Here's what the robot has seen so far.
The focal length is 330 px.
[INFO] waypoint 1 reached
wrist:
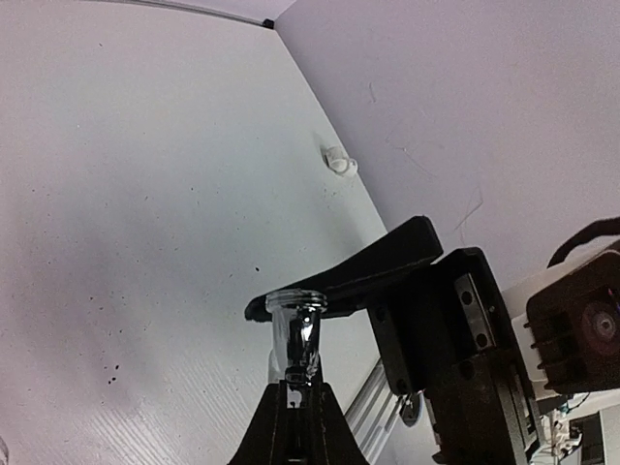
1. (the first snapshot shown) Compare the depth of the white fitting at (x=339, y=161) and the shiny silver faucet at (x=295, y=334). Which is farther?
The farther one is the white fitting.
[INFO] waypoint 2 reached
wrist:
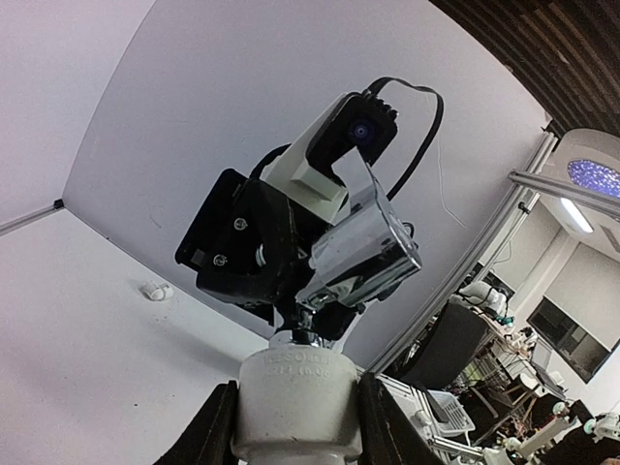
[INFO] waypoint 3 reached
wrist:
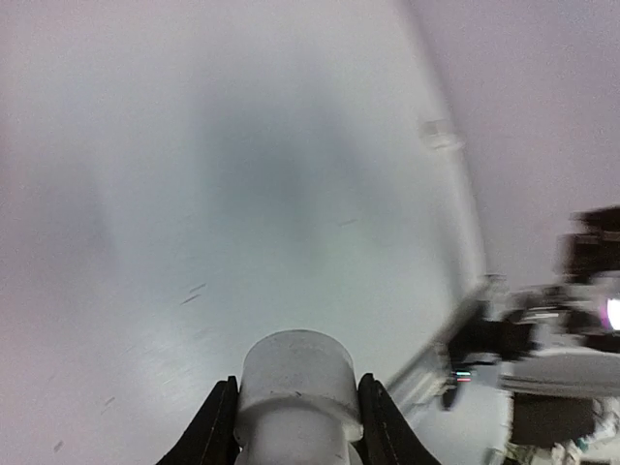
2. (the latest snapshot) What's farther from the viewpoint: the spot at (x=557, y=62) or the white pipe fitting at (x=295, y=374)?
The more distant is the spot at (x=557, y=62).
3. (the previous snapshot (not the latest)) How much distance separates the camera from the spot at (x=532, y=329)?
The spot at (x=532, y=329) sits about 237.6 cm away.
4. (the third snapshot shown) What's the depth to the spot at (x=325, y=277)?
The spot at (x=325, y=277) sits about 38.3 cm away.
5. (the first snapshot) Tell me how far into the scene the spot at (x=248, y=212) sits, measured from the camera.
It's about 43.0 cm away.
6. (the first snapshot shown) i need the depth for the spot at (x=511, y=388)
It's 10.5 cm away.
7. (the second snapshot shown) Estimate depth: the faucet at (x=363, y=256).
Roughly 10.5 cm from the viewpoint.
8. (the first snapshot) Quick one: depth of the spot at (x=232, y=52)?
53.6 cm, roughly.
